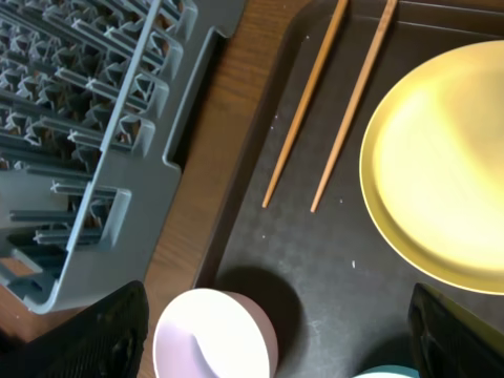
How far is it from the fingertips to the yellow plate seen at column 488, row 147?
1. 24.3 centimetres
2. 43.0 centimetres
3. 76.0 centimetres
1
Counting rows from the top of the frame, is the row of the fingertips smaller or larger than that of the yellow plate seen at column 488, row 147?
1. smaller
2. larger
2
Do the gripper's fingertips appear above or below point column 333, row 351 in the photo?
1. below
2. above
2
